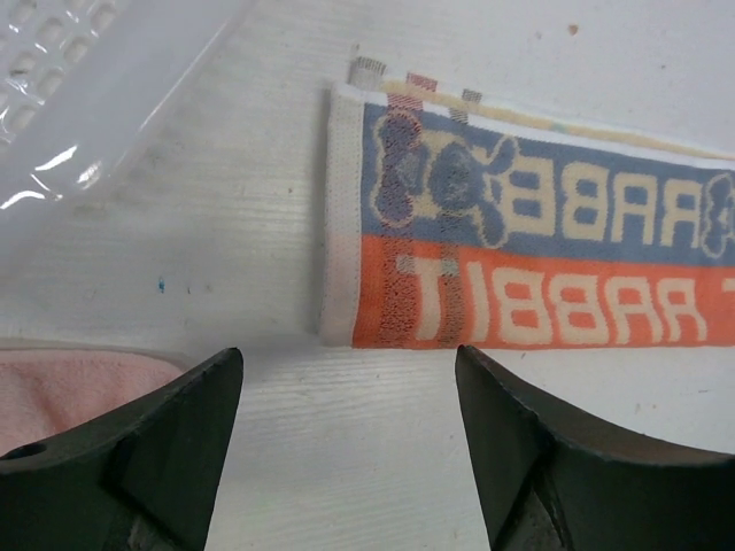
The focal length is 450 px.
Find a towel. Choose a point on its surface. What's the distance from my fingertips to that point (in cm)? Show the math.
Where the fingertips would meet: pixel (350, 353), depth: about 14.8 cm
Towel: pixel (488, 226), depth: about 23.2 cm
Ahead = object depth - fingertip depth = 23.2 - 14.8 = 8.4 cm
Right of the fingertips: about 6.7 cm
Down from the fingertips: about -5.2 cm
Total distance = sqrt(ahead^2 + right^2 + down^2) = sqrt(8.4^2 + 6.7^2 + (-5.2)^2) = 11.9 cm
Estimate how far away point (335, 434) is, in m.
0.215
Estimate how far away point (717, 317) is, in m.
0.293
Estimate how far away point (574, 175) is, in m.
0.251
